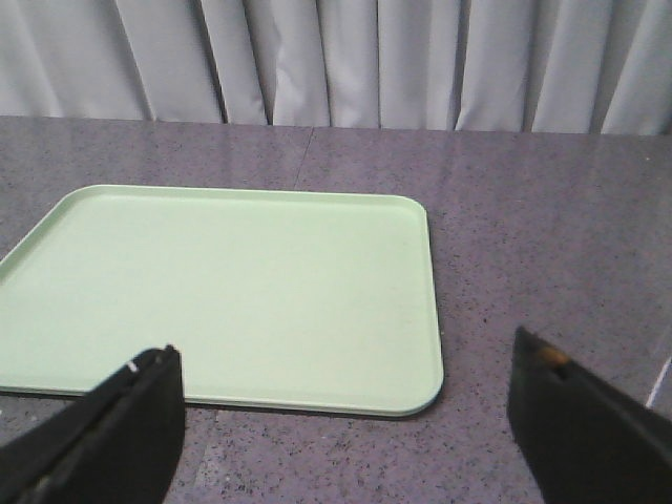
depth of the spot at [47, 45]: 69.5 cm
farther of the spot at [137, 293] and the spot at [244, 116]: the spot at [244, 116]
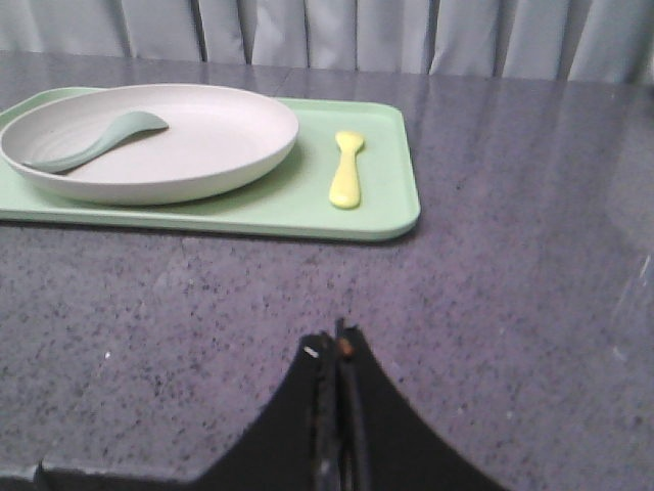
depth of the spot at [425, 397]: 21.7 cm
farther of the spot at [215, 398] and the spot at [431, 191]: the spot at [431, 191]
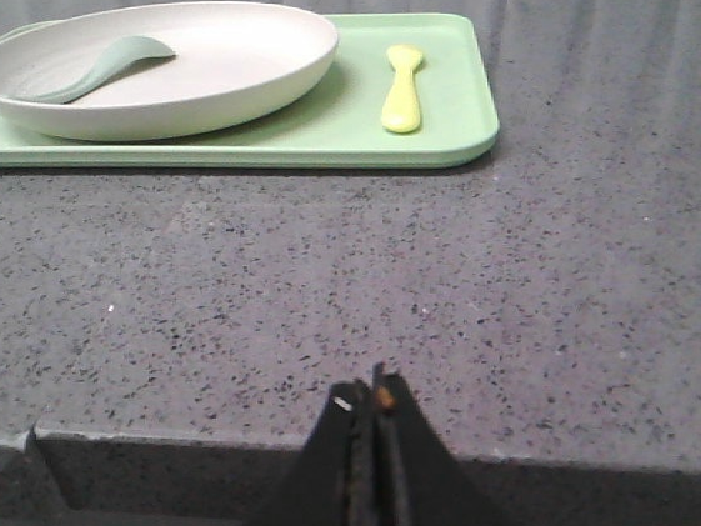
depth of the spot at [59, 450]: 18.3 cm
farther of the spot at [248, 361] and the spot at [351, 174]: the spot at [351, 174]
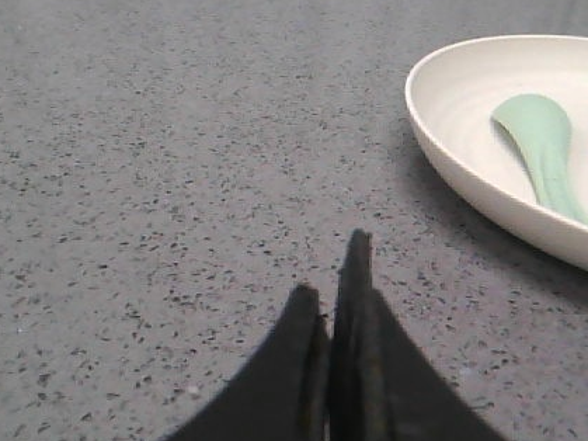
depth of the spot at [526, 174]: 30.2 cm
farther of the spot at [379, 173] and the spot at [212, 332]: the spot at [379, 173]
